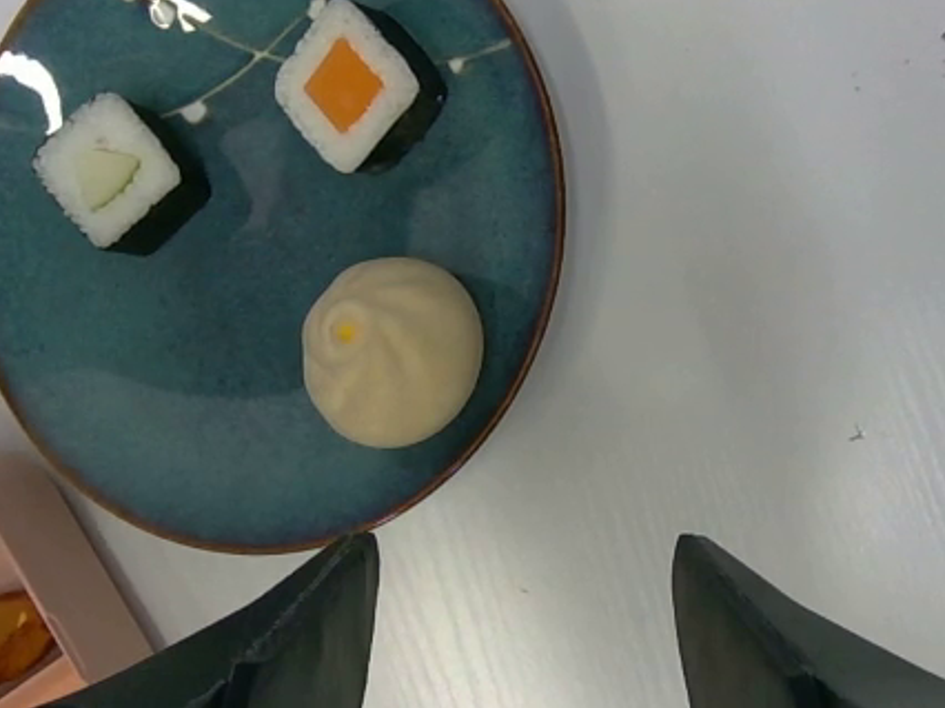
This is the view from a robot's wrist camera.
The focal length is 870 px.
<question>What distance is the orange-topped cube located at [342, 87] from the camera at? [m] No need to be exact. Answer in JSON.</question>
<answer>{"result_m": 0.26}</answer>
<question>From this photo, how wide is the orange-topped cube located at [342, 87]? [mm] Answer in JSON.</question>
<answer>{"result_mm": 20}</answer>
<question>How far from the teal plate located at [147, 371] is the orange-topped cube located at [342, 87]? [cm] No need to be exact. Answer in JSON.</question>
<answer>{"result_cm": 12}</answer>
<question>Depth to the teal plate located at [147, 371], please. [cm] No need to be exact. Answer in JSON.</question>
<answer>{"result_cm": 31}</answer>
